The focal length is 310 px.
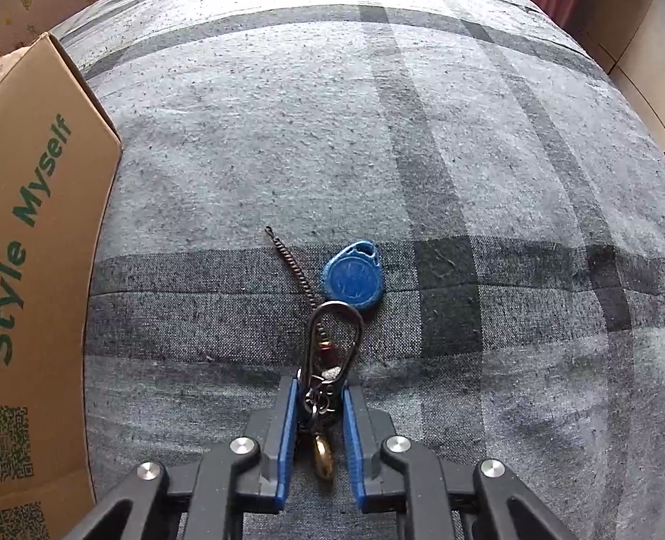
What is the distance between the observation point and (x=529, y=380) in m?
0.115

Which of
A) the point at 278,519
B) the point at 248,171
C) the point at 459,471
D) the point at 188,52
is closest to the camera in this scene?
the point at 459,471

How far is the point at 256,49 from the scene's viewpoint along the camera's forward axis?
0.209 m

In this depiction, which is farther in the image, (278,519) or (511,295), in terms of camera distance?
(511,295)

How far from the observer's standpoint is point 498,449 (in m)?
0.105

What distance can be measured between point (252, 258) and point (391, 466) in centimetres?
10.5

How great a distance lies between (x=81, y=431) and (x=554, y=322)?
0.805 feet

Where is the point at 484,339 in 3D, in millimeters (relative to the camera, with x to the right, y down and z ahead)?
(67, 29, 124)

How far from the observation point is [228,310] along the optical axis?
13.0 cm

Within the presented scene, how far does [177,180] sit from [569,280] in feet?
0.732

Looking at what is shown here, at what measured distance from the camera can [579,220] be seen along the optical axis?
0.479ft

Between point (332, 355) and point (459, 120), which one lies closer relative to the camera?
point (332, 355)

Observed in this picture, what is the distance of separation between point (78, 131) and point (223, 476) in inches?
7.27

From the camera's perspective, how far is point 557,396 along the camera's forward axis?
11.0 centimetres

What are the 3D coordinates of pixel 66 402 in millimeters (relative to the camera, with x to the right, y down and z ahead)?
(-129, 59, 98)

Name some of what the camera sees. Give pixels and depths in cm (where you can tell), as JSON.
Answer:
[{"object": "blue tag", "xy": [354, 278], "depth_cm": 13.4}, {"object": "thin chain", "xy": [293, 268]}]

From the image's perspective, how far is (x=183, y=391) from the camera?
4.59 inches

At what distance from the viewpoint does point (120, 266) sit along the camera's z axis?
0.449ft
